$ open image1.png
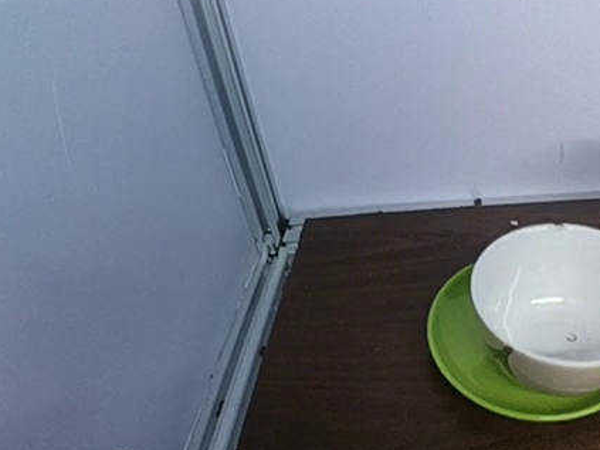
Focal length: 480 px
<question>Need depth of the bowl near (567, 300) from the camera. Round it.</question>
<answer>That's 0.28 m.</answer>
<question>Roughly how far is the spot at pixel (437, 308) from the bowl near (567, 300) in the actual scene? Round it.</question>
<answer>Around 0.09 m.</answer>
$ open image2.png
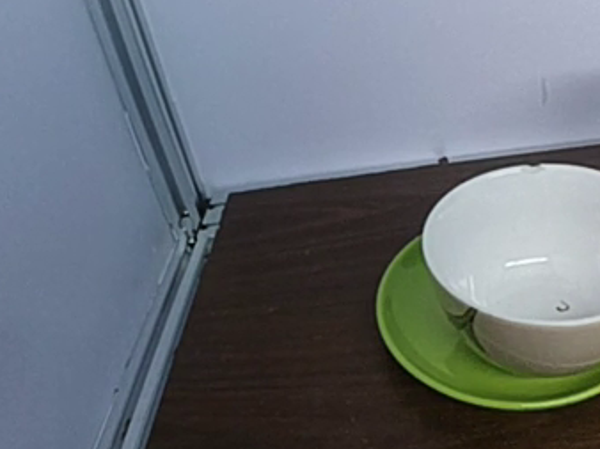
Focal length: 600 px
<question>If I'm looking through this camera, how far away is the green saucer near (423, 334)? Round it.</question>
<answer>0.30 m or so.</answer>
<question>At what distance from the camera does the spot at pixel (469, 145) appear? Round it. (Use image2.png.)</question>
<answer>Approximately 0.48 m.</answer>
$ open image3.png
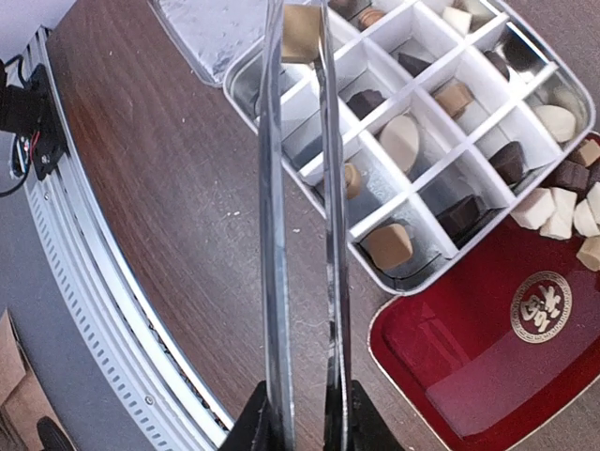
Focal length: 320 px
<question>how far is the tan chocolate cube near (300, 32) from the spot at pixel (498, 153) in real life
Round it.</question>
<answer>0.16 m</answer>
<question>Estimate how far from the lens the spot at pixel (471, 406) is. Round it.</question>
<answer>Close to 0.20 m.</answer>
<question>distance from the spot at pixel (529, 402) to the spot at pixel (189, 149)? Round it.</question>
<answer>About 0.36 m apart.</answer>
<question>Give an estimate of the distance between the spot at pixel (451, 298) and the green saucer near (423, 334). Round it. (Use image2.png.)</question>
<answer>roughly 0.06 m</answer>
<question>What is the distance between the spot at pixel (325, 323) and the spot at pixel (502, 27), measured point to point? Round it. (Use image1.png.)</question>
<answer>About 0.30 m apart.</answer>
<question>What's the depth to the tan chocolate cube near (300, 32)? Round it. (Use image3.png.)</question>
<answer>0.10 m from the camera.</answer>
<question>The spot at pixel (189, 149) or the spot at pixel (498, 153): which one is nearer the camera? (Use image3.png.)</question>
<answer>The spot at pixel (498, 153).</answer>
